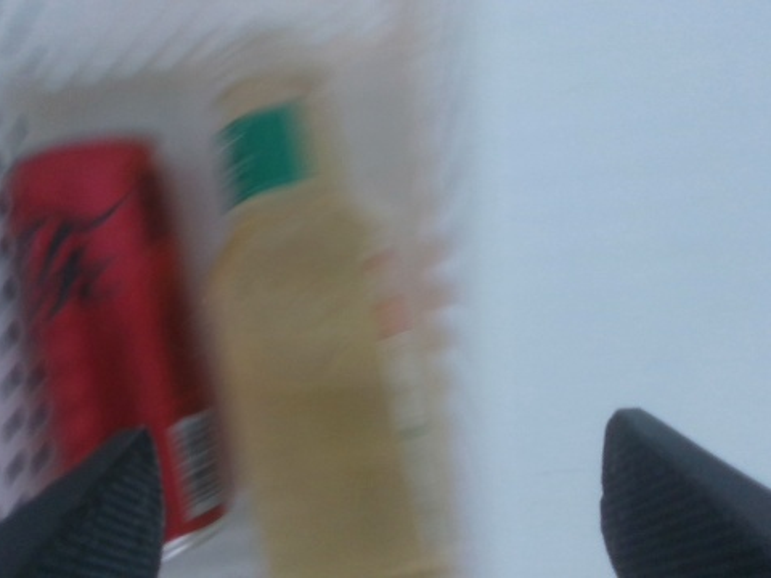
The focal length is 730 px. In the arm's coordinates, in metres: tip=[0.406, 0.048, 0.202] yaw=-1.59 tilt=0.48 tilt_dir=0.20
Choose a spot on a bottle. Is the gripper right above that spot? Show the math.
Bottle: pixel (339, 476)
Spot straight below the gripper: (432, 397)
Gap right in the image ≈ -0.028 m
Gap up in the image ≈ -0.019 m
Image right, in the arm's axes = (cos(yaw), sin(yaw)) = (cos(-1.59), sin(-1.59)) = (-0.019, -1.000)
Image up, in the arm's axes = (-sin(yaw), cos(yaw)) = (1.000, -0.019)
Move = gap right * image right + gap up * image up = -0.028 * (-0.019, -1.000) + (-0.019) * (1.000, -0.019) = (-0.018, 0.028) m
New position = tip + move = (0.406, 0.048) + (-0.018, 0.028) = (0.388, 0.076) m
Length of the move = sqrt((-0.018)^2 + 0.028^2) = 0.033 m
Lined up (within 0.02 m)? 0.033 >= 0.02, so no
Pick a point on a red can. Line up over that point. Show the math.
Red can: pixel (114, 336)
Spot straight below the gripper: (432, 397)
Gap right in the image ≈ -0.098 m
Gap up in the image ≈ 0.028 m
Image right, in the arm's axes = (cos(yaw), sin(yaw)) = (cos(-1.59), sin(-1.59)) = (-0.019, -1.000)
Image up, in the arm's axes = (-sin(yaw), cos(yaw)) = (1.000, -0.019)
Move = gap right * image right + gap up * image up = -0.098 * (-0.019, -1.000) + 0.028 * (1.000, -0.019) = (0.030, 0.097) m
New position = tip + move = (0.406, 0.048) + (0.030, 0.097) = (0.436, 0.145) m
Length of the move = sqrt(0.030^2 + 0.097^2) = 0.102 m
Lined up before the move (within 0.02 m)? 0.102 >= 0.02, so no
